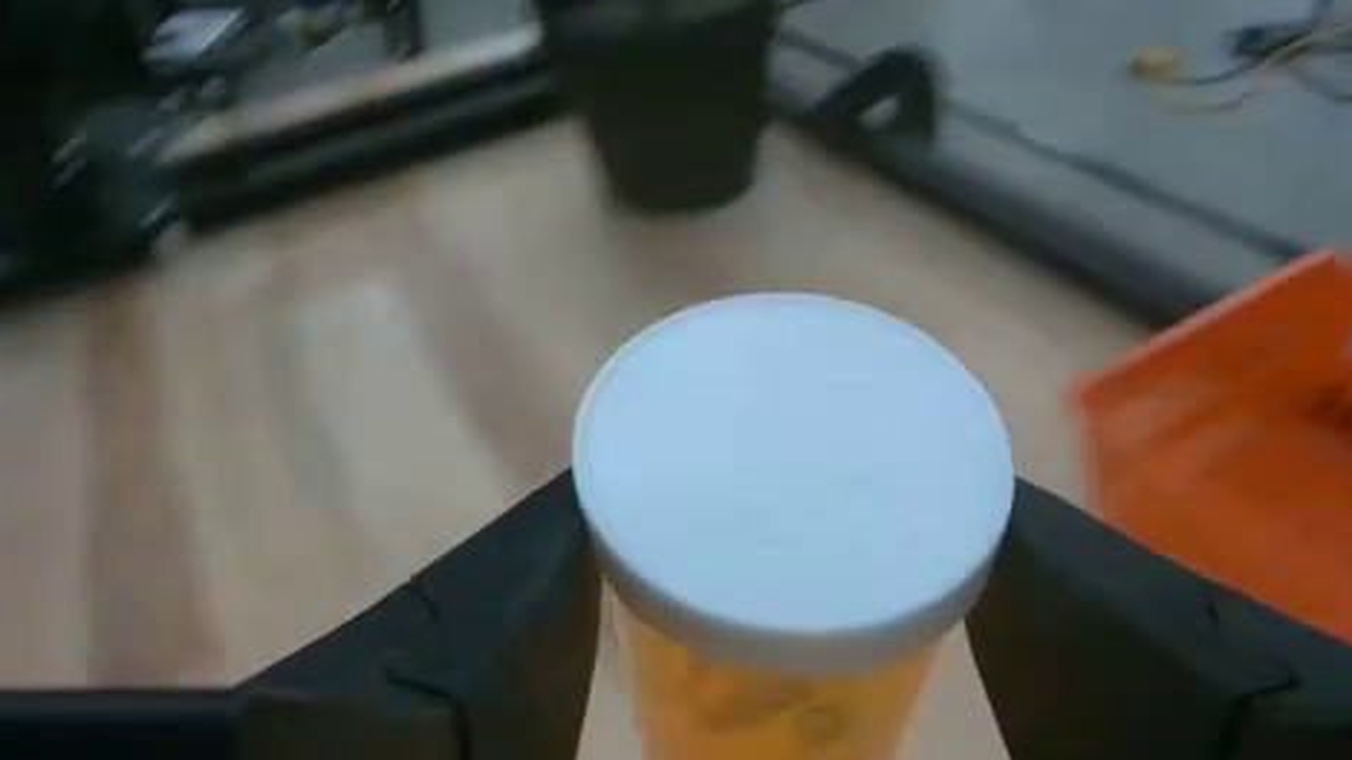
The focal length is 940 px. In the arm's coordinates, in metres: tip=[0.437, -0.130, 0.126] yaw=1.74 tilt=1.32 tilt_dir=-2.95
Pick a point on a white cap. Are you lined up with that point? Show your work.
White cap: pixel (793, 458)
Spot straight below the gripper: (780, 501)
Error right in the picture: about 0.001 m
Error up in the picture: about -0.010 m (as if seen from straight overhead; perspective puts the point's pixel above the landing spot)
Picture right, in the arm's axes = (cos(yaw), sin(yaw)) = (cos(1.74), sin(1.74)) = (-0.168, 0.986)
Picture up, in the arm's axes = (-sin(yaw), cos(yaw)) = (-0.986, -0.168)
Move = error right * picture right + error up * picture up = 0.001 * (-0.168, 0.986) + (-0.010) * (-0.986, -0.168) = (0.010, 0.003) m
Goal = tip + move = (0.437, -0.130) + (0.010, 0.003) = (0.447, -0.127) m
Length of the move = sqrt(0.010^2 + 0.003^2) = 0.010 m
Lined up (within 0.02 m)? 0.010 < 0.02, so yes
